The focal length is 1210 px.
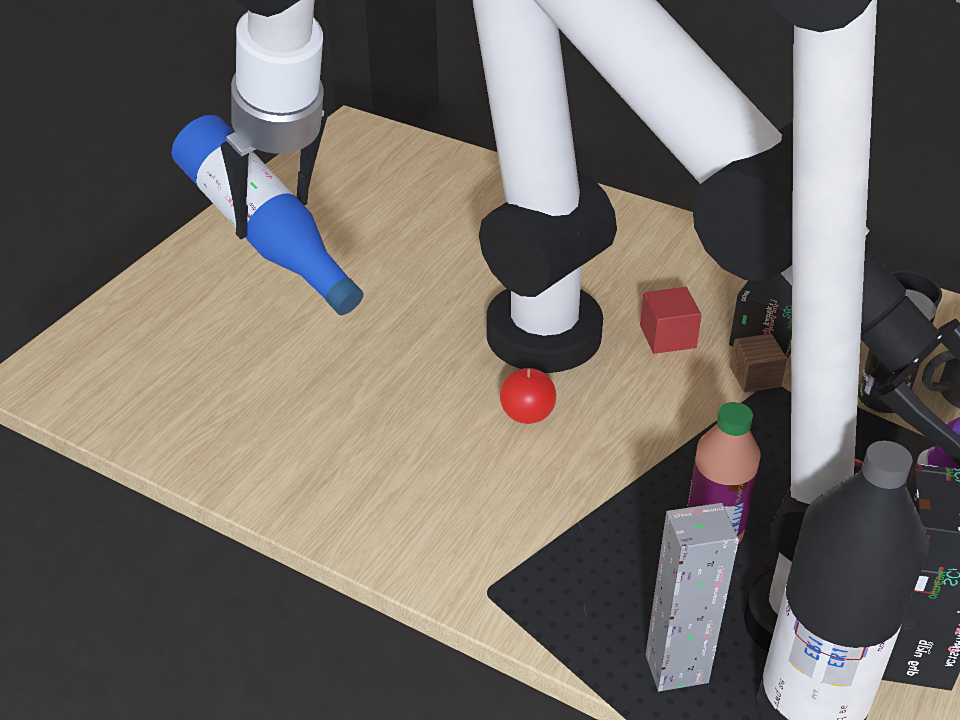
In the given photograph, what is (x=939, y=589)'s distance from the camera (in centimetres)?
96.0

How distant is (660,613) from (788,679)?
0.113 m

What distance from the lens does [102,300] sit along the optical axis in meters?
1.452

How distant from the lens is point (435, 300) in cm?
144.9

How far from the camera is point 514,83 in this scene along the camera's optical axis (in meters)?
1.173

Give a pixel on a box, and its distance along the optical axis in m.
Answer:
(690, 595), 0.957 m

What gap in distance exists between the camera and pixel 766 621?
1053 mm

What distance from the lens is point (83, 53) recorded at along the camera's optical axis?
129.45 inches

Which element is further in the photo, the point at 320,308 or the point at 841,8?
the point at 320,308

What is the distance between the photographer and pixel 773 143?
101.8 centimetres

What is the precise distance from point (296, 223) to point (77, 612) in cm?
106.7

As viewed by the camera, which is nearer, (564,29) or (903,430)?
(564,29)

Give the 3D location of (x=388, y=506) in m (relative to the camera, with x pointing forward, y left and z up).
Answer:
(1.204, 0.091, -0.146)

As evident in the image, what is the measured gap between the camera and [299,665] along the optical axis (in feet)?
5.965

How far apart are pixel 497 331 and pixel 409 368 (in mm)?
107

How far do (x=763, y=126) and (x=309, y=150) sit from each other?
391 millimetres

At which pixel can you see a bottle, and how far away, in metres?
(727, 465), 1.085 metres

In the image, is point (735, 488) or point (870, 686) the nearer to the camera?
point (870, 686)

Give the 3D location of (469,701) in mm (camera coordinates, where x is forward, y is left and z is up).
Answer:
(1770, 15, -499)
